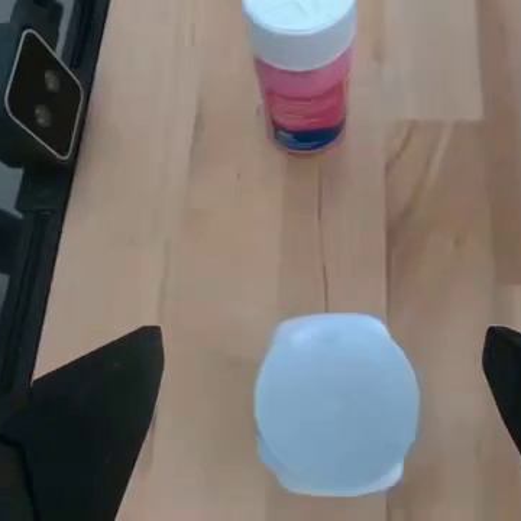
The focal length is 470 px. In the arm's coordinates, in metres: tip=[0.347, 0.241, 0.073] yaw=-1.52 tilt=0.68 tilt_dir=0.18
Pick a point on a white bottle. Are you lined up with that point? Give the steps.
White bottle: pixel (335, 405)
Going straight down, the gripper lands at: (331, 346)
Error right in the image ≈ 0.000 m
Error up in the image ≈ -0.014 m
Image right, in the arm's axes = (cos(yaw), sin(yaw)) = (cos(-1.52), sin(-1.52)) = (0.051, -0.999)
Image up, in the arm's axes = (-sin(yaw), cos(yaw)) = (0.999, 0.051)
Move = error right × image right + error up × image up = 0.000 × (0.051, -0.999) + (-0.014) × (0.999, 0.051) = (-0.014, -0.001) m
Goal = tip + move = (0.347, 0.241) + (-0.014, -0.001) = (0.333, 0.240) m
Distance to move = √((-0.014)² + (-0.001)²) = 0.014 m
Lined up (within 0.02 m)? 0.014 < 0.02, so yes
